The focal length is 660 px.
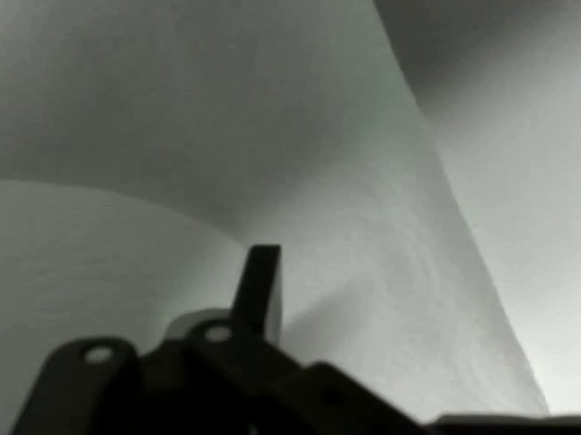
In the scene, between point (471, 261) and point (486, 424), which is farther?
point (471, 261)

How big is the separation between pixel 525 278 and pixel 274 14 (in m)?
0.143

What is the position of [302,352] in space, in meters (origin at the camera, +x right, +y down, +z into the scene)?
(0.005, 0.056, 0.272)

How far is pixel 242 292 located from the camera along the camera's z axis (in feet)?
0.439

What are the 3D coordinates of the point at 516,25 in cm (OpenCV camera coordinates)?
(8.2, -7.0, 23.3)

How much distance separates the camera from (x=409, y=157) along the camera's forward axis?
248 millimetres

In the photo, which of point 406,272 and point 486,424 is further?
point 406,272

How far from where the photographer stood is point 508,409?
275 millimetres

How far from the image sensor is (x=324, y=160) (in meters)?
0.249

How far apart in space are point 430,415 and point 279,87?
0.150 m

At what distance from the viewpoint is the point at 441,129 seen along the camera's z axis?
9.74 inches

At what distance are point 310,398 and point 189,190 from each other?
17.1 cm

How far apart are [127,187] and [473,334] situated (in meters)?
0.150

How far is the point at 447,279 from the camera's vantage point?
0.261 m

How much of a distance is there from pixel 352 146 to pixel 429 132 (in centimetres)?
3.0

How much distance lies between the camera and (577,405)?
0.907 feet

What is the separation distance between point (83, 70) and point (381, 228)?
0.407ft

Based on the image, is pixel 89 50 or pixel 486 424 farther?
pixel 89 50

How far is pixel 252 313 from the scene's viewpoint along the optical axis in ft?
0.419

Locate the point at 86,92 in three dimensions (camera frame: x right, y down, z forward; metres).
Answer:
(-0.073, -0.045, 0.242)

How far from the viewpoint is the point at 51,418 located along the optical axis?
9.5cm
